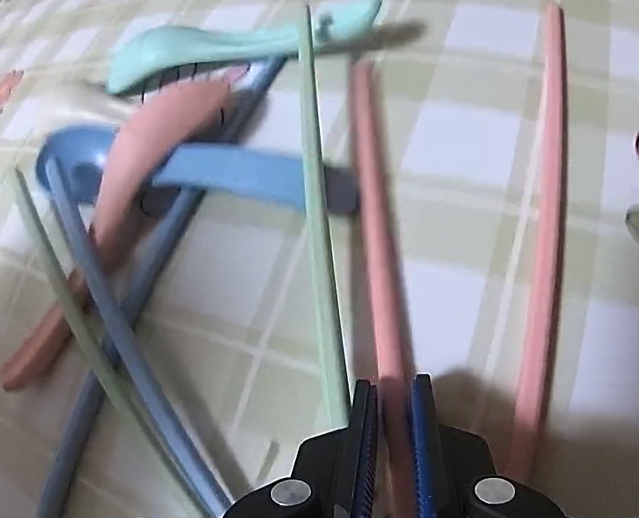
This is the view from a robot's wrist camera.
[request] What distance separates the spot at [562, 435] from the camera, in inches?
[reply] About 4.4 inches.
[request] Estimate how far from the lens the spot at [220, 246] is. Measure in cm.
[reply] About 16.9 centimeters.
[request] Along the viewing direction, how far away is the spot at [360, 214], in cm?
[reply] About 15.8 centimeters.
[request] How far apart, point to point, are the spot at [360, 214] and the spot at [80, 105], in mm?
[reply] About 162 millimeters.
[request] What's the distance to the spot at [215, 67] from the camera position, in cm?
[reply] About 21.6 centimeters.
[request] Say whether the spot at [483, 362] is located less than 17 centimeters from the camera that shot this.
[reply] Yes.
